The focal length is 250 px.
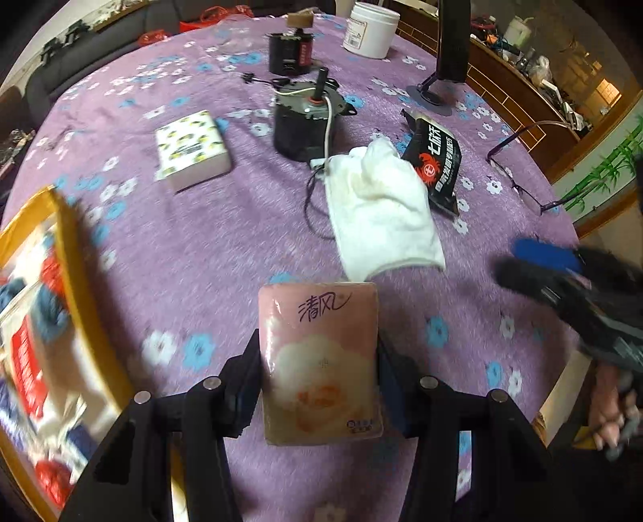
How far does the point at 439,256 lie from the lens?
18.1cm

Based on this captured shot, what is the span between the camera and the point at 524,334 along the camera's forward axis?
184 mm

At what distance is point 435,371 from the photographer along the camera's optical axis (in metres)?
0.16

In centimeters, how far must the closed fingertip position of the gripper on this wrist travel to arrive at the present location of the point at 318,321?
2.9

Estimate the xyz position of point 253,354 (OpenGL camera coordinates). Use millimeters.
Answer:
(-28, -36, -96)

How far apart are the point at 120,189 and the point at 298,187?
0.17m

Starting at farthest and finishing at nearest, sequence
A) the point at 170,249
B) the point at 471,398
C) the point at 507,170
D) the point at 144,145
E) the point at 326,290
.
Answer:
the point at 507,170, the point at 144,145, the point at 170,249, the point at 326,290, the point at 471,398

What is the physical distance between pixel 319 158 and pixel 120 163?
8.11 inches

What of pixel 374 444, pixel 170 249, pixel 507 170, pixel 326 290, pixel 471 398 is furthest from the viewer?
pixel 507 170

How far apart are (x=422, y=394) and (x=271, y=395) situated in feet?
0.20

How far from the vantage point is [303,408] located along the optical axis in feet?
0.30

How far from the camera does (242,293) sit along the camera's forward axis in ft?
0.52

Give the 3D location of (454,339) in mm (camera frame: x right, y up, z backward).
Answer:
(106, -56, -170)

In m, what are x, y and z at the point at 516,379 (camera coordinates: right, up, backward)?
(0.187, -0.105, -0.163)

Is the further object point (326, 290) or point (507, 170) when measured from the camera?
point (507, 170)

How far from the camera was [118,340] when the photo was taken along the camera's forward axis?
0.420 feet

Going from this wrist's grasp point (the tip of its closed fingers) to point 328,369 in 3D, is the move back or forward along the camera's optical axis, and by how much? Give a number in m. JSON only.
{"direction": "back", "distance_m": 0.033}

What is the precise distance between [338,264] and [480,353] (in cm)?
14.3

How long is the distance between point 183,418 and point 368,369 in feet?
0.25

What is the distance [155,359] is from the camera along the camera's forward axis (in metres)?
0.13

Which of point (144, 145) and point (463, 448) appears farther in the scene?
point (144, 145)

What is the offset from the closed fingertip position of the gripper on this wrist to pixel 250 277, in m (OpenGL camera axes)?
(-0.047, 0.030, -0.032)

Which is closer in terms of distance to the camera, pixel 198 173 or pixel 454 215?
pixel 198 173

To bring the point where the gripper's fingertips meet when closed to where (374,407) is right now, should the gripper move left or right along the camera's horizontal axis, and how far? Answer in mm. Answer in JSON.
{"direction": "right", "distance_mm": 24}

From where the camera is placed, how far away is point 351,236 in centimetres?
18.0

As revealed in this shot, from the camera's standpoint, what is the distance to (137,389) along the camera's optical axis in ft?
0.39

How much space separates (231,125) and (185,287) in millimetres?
163
